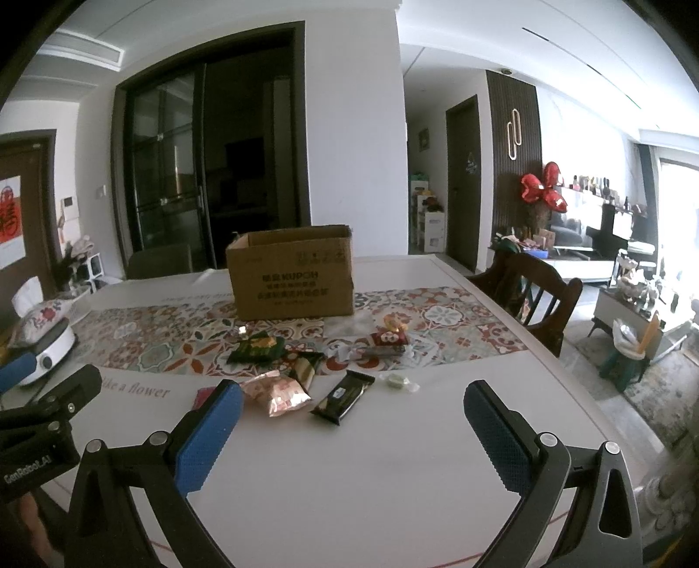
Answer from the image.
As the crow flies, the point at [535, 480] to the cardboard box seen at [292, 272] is 45.6 cm.
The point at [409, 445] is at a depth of 24.2 cm.
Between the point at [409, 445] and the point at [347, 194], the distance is 148.6 cm.
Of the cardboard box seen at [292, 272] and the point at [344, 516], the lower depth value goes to the point at [344, 516].
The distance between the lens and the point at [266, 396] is 27.9 cm.
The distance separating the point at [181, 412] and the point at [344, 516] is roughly 24.1 cm.
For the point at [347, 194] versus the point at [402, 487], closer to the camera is the point at [402, 487].
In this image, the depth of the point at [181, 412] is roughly 27.5 cm.
